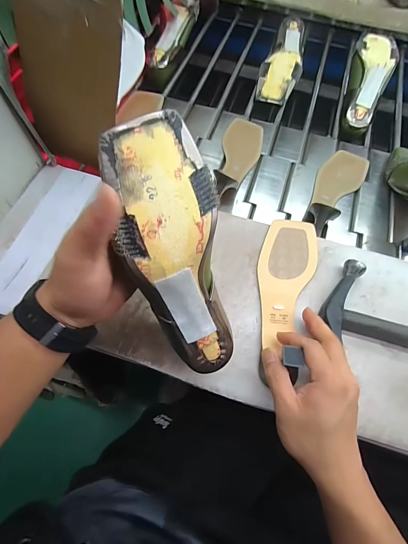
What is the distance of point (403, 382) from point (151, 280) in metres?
0.337

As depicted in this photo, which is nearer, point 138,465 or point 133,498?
point 133,498

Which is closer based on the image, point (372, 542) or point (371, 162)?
point (372, 542)

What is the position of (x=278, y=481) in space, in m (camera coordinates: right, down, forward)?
(0.109, 0.308, 0.447)

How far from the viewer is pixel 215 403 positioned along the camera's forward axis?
0.503 meters

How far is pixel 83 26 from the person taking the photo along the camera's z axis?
13.91 inches

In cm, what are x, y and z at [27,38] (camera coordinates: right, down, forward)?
(-21.3, -28.2, 36.7)

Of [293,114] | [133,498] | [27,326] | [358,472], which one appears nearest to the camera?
[27,326]

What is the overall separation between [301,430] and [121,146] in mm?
295

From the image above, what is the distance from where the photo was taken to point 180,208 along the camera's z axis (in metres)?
0.231

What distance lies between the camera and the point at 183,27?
2.210 feet

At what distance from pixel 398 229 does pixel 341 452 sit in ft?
1.367

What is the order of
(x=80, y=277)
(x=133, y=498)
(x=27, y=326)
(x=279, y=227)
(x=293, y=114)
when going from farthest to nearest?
(x=293, y=114) > (x=279, y=227) > (x=133, y=498) > (x=27, y=326) > (x=80, y=277)

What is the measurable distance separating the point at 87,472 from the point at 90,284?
36.6 centimetres

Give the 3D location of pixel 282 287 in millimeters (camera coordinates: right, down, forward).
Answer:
(108, 21, 415)

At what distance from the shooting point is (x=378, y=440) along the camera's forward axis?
13.49 inches

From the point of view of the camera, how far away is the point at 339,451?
0.276 metres

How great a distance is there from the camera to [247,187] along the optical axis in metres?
0.563

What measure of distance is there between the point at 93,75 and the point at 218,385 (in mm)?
417

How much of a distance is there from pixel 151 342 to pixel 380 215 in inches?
18.38

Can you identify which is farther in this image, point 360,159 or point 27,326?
point 360,159

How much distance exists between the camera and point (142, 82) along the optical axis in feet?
2.258

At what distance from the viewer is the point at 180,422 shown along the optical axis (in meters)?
0.498
